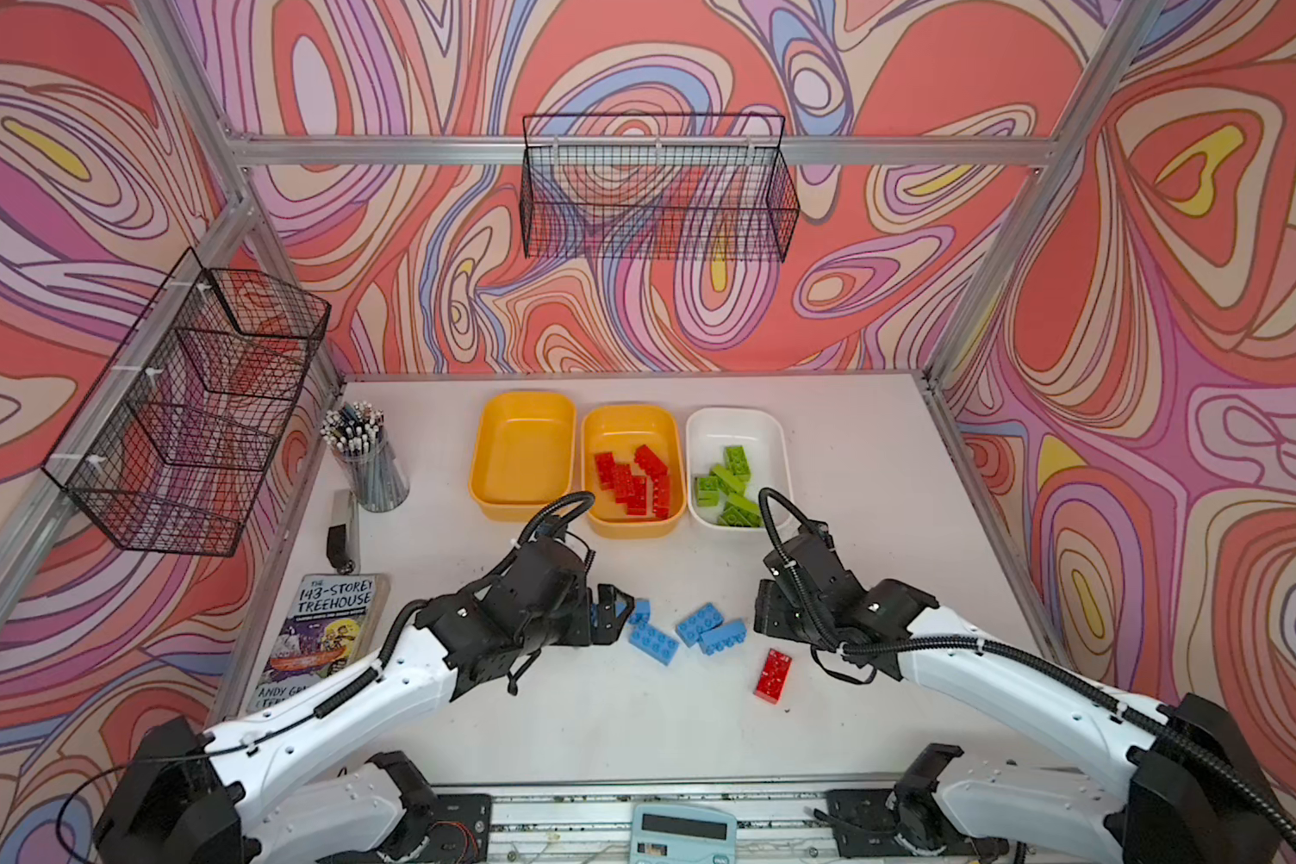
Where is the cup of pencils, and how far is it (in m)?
(355, 433), 0.915 m
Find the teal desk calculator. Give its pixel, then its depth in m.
(682, 855), 0.709 m
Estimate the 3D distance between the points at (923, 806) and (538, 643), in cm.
43.3
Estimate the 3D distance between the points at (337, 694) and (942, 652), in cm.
49.3
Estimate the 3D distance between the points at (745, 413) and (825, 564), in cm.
49.1
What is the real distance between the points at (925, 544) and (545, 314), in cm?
75.8
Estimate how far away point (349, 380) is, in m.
1.268
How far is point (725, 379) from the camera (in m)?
1.288
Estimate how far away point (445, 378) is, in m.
1.284
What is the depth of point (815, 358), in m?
1.272
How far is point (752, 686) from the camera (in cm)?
84.5
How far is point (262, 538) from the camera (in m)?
1.028
